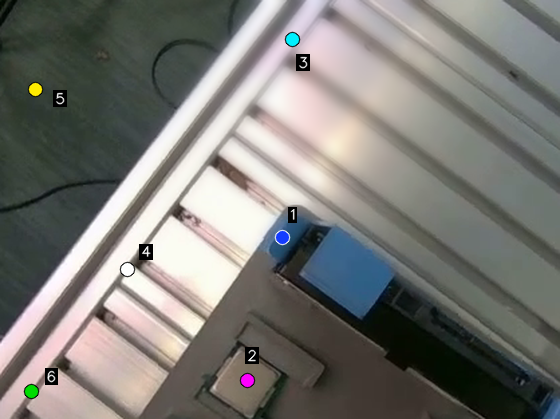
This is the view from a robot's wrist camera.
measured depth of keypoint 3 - 35 centimeters.
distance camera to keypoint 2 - 31 centimeters.
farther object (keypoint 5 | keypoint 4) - Keypoint 5.
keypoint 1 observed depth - 17 centimeters.
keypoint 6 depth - 34 centimeters.
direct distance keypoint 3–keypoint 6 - 28 centimeters.
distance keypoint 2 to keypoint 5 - 114 centimeters.
